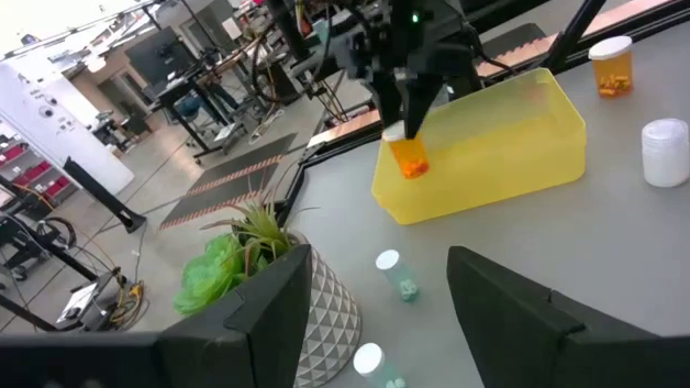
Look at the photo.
Could you tell me how far apart the point at column 527, row 243 and the point at column 322, row 80 really are (inches)? No need to be exact. Return JSON.
=> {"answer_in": 32}
Depth check: which is nearer the camera, the point at column 527, row 243 or the point at column 192, row 198? Return JSON.
=> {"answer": "point at column 527, row 243"}
The point at column 552, row 111 and the point at column 208, row 266: which one is nearer to the camera? Return JSON.
=> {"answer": "point at column 208, row 266"}
Tell me which of the point at column 638, row 320 and the point at column 146, row 173 is more distant from the lens. Return JSON.
=> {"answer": "point at column 146, row 173"}
The point at column 322, row 80: less than 88 inches from camera? Return JSON.
=> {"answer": true}
